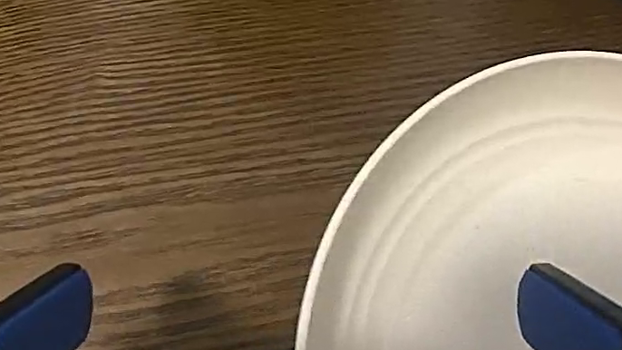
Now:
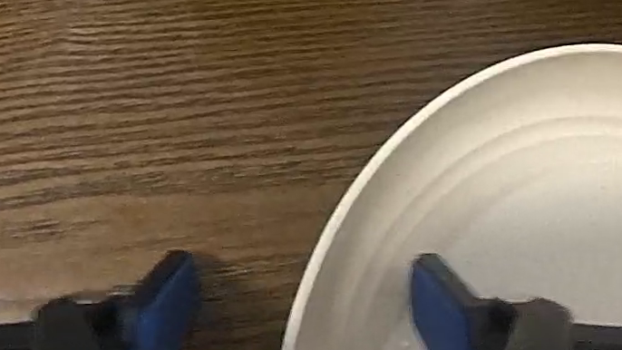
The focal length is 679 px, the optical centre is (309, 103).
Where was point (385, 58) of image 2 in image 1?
[381, 78]
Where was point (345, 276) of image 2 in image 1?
[351, 260]
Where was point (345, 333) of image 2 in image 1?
[354, 310]
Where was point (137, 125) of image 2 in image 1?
[168, 146]
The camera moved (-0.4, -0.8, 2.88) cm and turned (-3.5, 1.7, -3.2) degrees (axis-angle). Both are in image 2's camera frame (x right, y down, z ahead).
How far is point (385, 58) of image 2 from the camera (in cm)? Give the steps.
Match in image 1: (381, 78)
Lens distortion: small
Without the rotation = (381, 78) rotated by (3.5, -1.7, 3.2) degrees = (363, 40)
Disparity in x = 363 − 385 = -22 px
Pixels from centre = 363 − 309 = 54 px
Depth = (focal length × move right − pixels from centre × move ahead) / disparity = (679 × (-0.4) − 54 × 2.88) / (-22) = (-271.6 − 155.52) / (-22) = -427.12 / (-22) = 19.4 cm
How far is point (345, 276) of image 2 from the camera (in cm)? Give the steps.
Match in image 1: (351, 260)
Lens distortion: small
Without the rotation = (351, 260) rotated by (3.5, -1.7, 3.2) degrees = (323, 218)
Disparity in y = 218 − 276 = -58 px
Pixels from centre = 218 − 103 = 115 px
Depth = (focal length × move down − pixels from centre × move ahead) / disparity = (679 × (-0.8) − 115 × 2.88) / (-58) = (-543.2 − 331.2) / (-58) = -874.4 / (-58) = 15.1 cm
